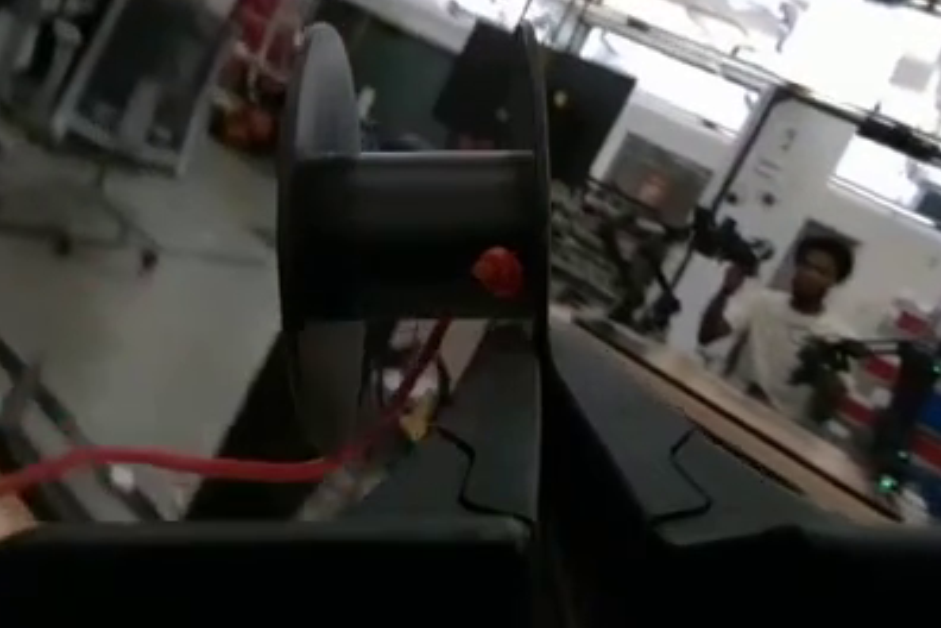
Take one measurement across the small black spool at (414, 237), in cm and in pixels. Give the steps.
True size ≈ 4.1 cm
Opposite edges: (279, 237), (547, 237)
Size in the image = 547 - 279 = 268 px
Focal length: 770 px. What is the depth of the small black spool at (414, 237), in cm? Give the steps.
Depth = focal length * true size / size in the image = 770 * 4.1 / 268 = 11.8 cm
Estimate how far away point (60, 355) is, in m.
2.18
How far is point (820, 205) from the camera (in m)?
3.81
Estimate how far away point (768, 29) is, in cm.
434.3
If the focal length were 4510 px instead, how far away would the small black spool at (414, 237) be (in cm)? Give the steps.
Depth = focal length * true size / size in the image = 4510 * 4.1 / 268 = 69.0 cm
